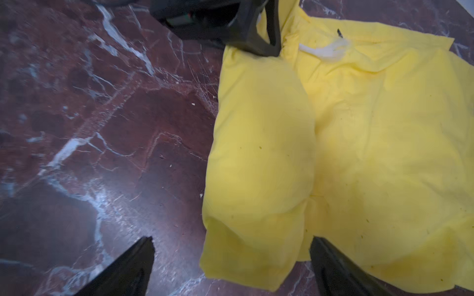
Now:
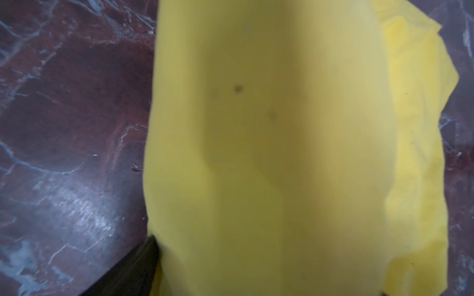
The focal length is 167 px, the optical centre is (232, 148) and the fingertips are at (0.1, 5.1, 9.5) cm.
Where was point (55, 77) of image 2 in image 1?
[128, 107]
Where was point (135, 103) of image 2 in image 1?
[165, 121]
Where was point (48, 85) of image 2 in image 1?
[125, 111]
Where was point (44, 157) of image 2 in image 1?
[118, 146]
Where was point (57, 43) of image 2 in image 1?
[132, 91]
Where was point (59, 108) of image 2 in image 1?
[128, 122]
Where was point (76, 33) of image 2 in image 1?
[141, 86]
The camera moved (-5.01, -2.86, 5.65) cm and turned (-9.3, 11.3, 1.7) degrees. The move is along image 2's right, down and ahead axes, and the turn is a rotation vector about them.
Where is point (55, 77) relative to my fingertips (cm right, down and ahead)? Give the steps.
In image 1: (128, 107)
Lens distortion: small
Without the rotation = (128, 107) rotated by (9.3, -11.3, -1.7) degrees = (64, 71)
Parallax in x = 64 - 55 = 9 px, too small to triangulate
Depth by eye ≈ 9.3 cm
Right of the camera ≈ -10.0 cm
Down from the camera ≈ -3.7 cm
From the fingertips = (right, down, depth) - fingertips = (-10.0, -3.7, 9.3) - (0.1, 5.1, 9.5) = (-10.1, -8.8, -0.2) cm
Is that point where the fingertips would close? no
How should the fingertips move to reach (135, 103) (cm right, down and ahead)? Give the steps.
In image 1: (165, 121)
Lens distortion: small
Without the rotation = (165, 121) rotated by (9.3, -11.3, -1.7) degrees = (117, 90)
Parallax in x = 117 - 135 = -18 px
Pixels from centre = 117 - 232 = -115 px
Depth = (focal length * move right - pixels from centre * move ahead) / parallax = (167 * (-5.01) - (-115) * 5.65) / (-18) = (-836.67 - (-649.75)) / (-18) = -186.92 / (-18) = 10.4 cm
Right of the camera ≈ -6.1 cm
Down from the camera ≈ -2.6 cm
From the fingertips = (right, down, depth) - fingertips = (-6.1, -2.6, 10.4) - (0.1, 5.1, 9.5) = (-6.2, -7.7, 0.9) cm
Is that point where the fingertips would close? no
